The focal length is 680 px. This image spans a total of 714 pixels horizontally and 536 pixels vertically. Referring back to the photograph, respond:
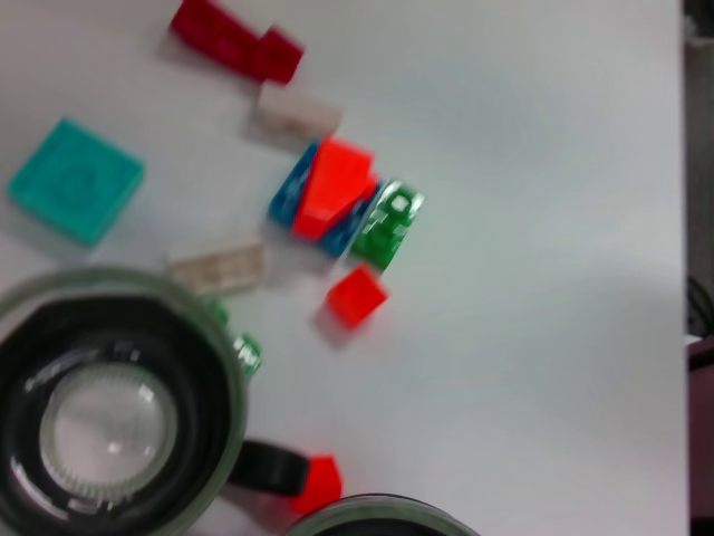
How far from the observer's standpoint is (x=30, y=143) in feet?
0.78

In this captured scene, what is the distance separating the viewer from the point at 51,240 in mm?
229

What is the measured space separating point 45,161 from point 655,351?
9.32 inches

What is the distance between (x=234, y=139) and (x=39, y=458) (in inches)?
5.05

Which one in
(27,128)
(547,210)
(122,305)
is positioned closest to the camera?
(122,305)

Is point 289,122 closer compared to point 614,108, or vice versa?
point 289,122

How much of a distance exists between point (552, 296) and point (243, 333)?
0.12 meters

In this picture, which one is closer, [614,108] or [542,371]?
[542,371]

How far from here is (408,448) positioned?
236 mm

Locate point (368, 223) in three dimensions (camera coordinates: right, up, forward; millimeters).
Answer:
(7, 18, 251)

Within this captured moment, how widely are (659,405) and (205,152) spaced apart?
0.20 m

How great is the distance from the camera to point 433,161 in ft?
0.91

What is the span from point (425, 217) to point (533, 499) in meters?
0.11

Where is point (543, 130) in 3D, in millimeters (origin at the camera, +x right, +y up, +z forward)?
(84, 62, 295)

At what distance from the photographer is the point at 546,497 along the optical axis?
0.795 ft

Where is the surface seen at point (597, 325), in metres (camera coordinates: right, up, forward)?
(0.098, -0.021, 0.270)

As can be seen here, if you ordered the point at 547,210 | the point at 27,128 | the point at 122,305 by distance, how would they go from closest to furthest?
the point at 122,305, the point at 27,128, the point at 547,210

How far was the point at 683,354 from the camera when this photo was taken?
27.5 cm

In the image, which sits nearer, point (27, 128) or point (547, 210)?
point (27, 128)

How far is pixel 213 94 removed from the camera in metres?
0.26

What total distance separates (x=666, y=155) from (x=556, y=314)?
0.328ft

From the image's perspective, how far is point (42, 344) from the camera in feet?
0.65

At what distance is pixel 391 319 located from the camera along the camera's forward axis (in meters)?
0.25
